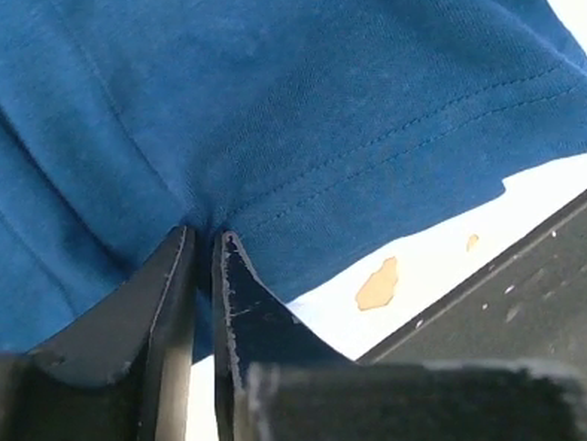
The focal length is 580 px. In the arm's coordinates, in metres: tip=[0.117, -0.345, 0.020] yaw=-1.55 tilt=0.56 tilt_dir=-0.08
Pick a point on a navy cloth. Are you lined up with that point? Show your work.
Navy cloth: pixel (69, 21)
Going straight down, the gripper lands at: (203, 240)
Gap right in the picture ≈ -0.031 m
Gap up in the picture ≈ 0.055 m
Picture right, in the arm's axes = (cos(yaw), sin(yaw)) = (cos(-1.55), sin(-1.55)) = (0.021, -1.000)
Picture up, in the arm's axes = (-sin(yaw), cos(yaw)) = (1.000, 0.021)
Move = gap right × picture right + gap up × picture up = -0.031 × (0.021, -1.000) + 0.055 × (1.000, 0.021) = (0.054, 0.032) m
New position = tip + move = (0.117, -0.345) + (0.054, 0.032) = (0.171, -0.313) m
Length of the move = √(0.054² + 0.032²) = 0.063 m
Lined up (within 0.02 m)? 0.063 ≥ 0.02, so no
